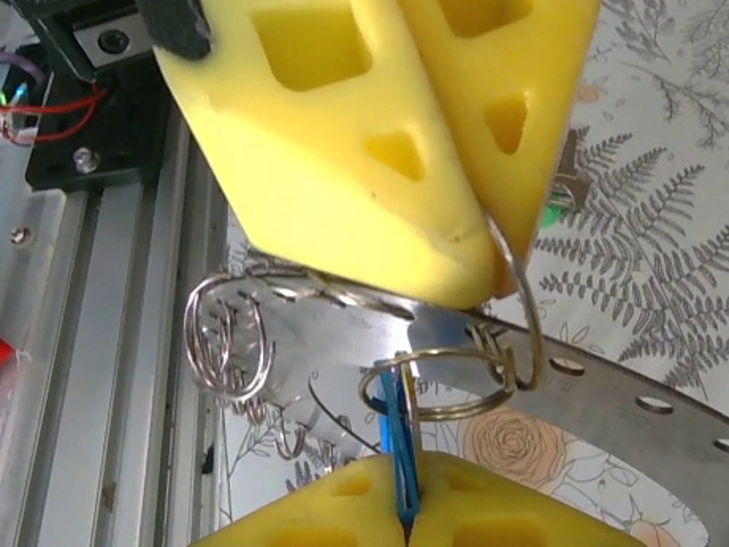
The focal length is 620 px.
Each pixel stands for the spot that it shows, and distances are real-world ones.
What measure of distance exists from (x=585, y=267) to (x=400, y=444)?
0.683ft

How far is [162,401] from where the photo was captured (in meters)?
0.264

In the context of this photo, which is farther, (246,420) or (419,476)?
(246,420)

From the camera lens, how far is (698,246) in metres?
0.265

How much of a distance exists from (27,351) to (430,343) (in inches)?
10.00

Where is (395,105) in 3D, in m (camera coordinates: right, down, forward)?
(0.003, -0.016, 0.060)

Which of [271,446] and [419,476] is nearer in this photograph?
[419,476]

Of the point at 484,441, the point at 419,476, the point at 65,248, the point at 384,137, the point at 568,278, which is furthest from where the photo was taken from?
the point at 65,248

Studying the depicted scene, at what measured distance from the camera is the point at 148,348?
0.278 meters

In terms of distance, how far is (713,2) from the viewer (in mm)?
350

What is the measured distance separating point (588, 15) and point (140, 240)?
281 mm

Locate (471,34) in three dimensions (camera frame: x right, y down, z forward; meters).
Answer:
(0.012, -0.028, 0.070)

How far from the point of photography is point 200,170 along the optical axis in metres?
0.332

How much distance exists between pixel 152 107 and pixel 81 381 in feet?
0.509

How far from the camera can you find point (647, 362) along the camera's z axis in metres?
0.241

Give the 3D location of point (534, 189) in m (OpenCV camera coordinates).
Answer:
(0.017, -0.008, 0.061)

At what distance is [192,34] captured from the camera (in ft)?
0.202

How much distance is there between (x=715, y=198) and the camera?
277mm

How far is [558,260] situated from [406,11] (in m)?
0.225

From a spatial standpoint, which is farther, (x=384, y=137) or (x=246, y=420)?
(x=246, y=420)

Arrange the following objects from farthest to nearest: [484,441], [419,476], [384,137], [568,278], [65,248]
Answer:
[65,248] > [568,278] > [484,441] > [419,476] > [384,137]

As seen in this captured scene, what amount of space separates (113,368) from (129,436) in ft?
0.107

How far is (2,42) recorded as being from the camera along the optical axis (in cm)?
41.7
